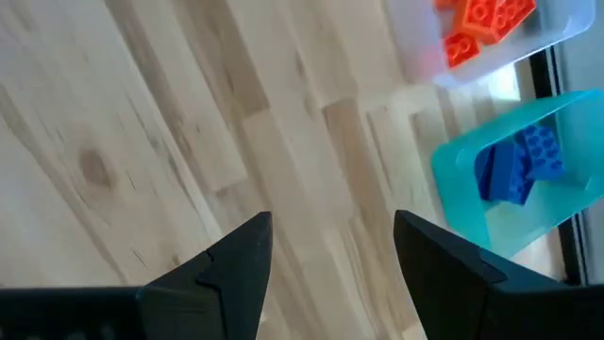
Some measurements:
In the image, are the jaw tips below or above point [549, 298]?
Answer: Above
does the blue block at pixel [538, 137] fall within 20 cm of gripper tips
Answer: No
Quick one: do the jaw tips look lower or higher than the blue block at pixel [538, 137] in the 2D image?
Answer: Lower
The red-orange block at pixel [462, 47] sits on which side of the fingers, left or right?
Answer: Right
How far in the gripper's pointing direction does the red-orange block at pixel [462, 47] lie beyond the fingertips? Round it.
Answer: 10 in
